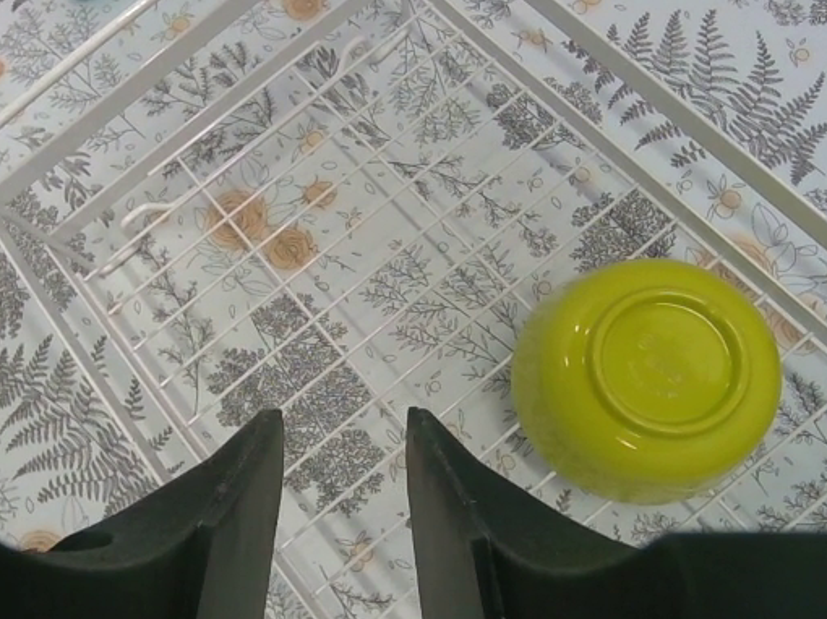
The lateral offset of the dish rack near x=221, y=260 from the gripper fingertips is 7.9 centimeters to the left.
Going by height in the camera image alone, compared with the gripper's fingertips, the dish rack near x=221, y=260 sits higher.
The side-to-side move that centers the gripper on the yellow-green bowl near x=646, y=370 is 11.7 centimeters to the right.
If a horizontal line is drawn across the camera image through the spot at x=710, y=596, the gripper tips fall above it.
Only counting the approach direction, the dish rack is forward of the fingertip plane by 21.1 centimeters.
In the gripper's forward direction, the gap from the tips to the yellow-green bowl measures 7.0 centimeters.
